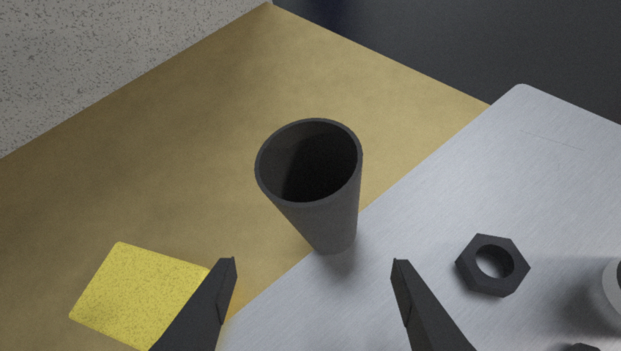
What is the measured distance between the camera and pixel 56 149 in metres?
0.408

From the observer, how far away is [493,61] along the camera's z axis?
131.1cm

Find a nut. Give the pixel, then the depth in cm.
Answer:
(503, 255), 21.3 cm

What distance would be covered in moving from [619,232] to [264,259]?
281mm

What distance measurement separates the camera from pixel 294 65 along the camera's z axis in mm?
411

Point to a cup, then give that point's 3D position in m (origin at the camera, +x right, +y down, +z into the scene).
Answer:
[313,175], at (0.002, 0.000, 0.231)

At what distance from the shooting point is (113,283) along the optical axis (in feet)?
0.759

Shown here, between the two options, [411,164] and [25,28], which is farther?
[25,28]

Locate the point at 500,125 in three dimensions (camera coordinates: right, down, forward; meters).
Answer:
(0.192, -0.051, 0.290)

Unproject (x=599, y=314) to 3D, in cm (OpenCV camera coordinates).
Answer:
(19.5, 9.4, 19.3)

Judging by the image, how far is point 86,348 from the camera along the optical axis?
24.6cm

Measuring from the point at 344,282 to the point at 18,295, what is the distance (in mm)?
327

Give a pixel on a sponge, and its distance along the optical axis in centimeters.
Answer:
(137, 295), 22.2 centimeters

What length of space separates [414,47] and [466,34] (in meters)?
0.265

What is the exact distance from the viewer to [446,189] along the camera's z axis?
0.862 feet

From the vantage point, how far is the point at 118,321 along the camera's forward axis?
21.3 centimetres

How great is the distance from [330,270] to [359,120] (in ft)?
0.567

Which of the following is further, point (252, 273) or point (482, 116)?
point (482, 116)

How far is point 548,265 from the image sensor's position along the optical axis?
214mm

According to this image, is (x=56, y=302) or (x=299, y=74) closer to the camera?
(x=56, y=302)
